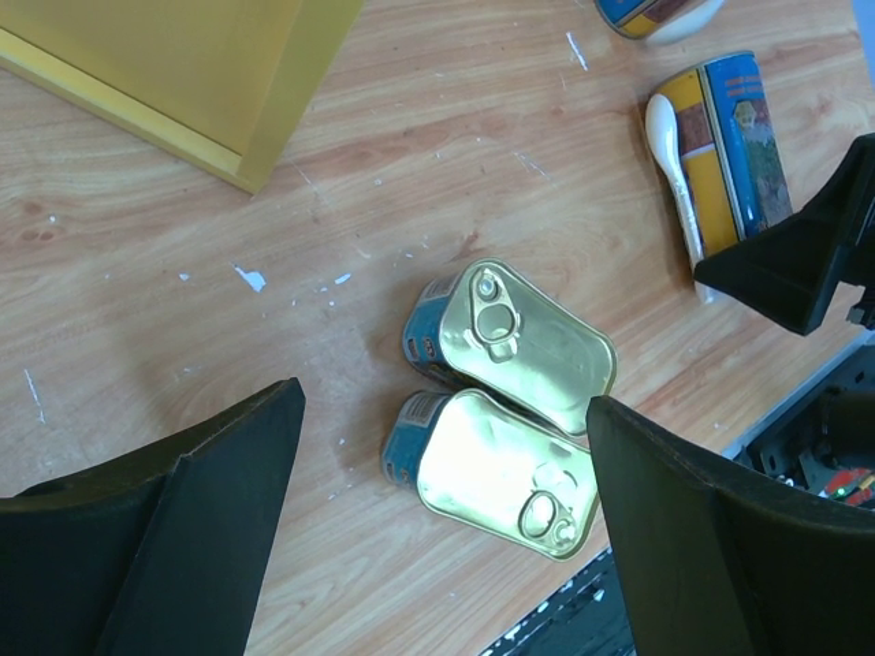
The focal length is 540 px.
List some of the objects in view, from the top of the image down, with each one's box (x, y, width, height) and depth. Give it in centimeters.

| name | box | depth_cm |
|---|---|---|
| white plastic spoon | [645, 0, 80, 45] | 33.1 |
| yellow box | [0, 0, 364, 193] | 18.1 |
| rectangular metal tin can | [655, 52, 138, 205] | 31.8 |
| white plastic spoon | [645, 94, 70, 209] | 32.9 |
| rectangular metal tin can | [403, 260, 214, 179] | 24.1 |
| rectangular metal tin can | [381, 390, 218, 170] | 23.2 |

